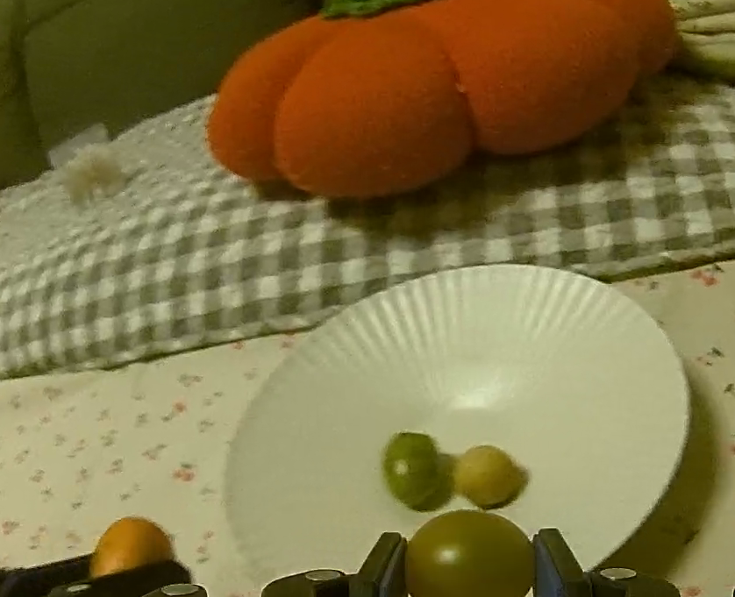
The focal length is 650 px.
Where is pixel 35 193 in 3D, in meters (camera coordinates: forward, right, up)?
(0.953, -0.537, 0.182)

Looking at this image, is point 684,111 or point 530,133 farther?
point 684,111

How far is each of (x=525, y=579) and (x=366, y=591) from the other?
0.127ft

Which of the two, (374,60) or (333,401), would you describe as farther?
(374,60)

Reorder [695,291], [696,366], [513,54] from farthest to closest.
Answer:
[513,54]
[695,291]
[696,366]

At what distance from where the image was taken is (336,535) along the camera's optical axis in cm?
27.3

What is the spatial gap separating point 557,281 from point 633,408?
0.090 meters

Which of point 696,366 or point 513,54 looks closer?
point 696,366

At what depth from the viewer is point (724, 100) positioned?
17.20 inches

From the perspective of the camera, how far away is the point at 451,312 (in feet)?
1.158

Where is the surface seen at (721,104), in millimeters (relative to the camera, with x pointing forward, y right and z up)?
(430, 259, 156)

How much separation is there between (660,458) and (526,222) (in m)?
0.200

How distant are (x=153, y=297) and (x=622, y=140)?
0.352 metres

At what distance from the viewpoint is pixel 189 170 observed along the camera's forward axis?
2.024ft

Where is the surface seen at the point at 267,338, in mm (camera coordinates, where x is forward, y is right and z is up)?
(441, -68, -26)

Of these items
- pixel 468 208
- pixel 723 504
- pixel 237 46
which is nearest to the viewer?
pixel 723 504

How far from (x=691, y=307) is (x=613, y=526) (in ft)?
0.526

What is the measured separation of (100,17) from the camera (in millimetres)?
961

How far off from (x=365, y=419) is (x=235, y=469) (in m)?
0.072

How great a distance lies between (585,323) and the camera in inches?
12.02

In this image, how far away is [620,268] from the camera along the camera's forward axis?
0.353 metres

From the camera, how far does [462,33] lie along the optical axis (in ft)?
1.245

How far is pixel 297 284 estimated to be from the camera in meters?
0.433
